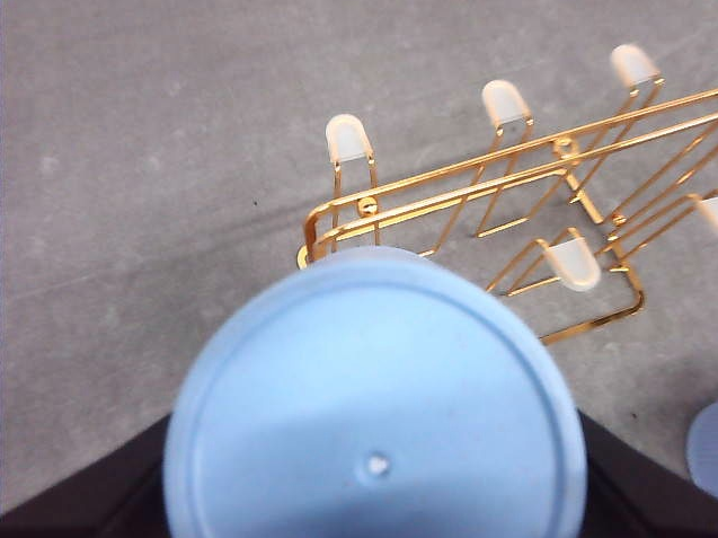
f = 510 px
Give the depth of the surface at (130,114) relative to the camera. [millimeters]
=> About 431 mm from the camera.
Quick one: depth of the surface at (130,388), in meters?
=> 0.349 m or so.
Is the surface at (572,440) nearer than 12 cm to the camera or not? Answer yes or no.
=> Yes
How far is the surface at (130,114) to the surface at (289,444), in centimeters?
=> 42.4 cm
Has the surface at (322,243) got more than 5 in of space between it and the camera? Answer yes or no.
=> Yes
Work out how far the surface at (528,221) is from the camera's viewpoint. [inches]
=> Estimated at 15.7 in.
